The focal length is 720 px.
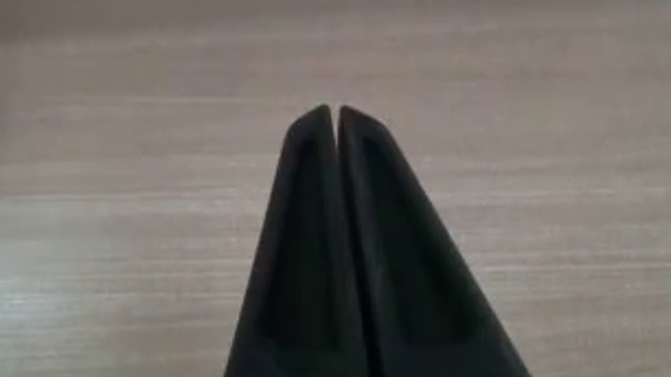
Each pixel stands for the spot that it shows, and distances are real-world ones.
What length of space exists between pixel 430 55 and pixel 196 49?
0.519ft

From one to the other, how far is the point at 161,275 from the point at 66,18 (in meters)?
0.213

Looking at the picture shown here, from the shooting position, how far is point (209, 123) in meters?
0.452

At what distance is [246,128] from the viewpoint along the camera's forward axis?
0.452 meters

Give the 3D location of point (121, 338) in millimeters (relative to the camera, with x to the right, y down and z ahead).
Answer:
(-117, 82, 385)

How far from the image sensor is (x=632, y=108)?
470 mm

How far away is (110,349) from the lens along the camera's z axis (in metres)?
0.382

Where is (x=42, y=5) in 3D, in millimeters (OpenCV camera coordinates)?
(-212, -133, 499)

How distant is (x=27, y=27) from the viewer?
489 mm

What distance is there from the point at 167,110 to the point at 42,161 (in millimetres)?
85

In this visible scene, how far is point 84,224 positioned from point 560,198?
0.284 metres

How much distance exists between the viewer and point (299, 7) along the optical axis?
50.0 centimetres

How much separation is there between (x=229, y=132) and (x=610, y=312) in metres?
0.244

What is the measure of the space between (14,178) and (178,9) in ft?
0.541

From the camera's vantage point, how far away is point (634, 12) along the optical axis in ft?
1.655

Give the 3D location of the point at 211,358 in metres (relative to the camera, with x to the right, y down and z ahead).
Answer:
(-0.066, 0.091, 0.381)

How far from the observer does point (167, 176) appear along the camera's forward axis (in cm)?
43.4

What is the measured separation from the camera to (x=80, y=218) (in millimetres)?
419
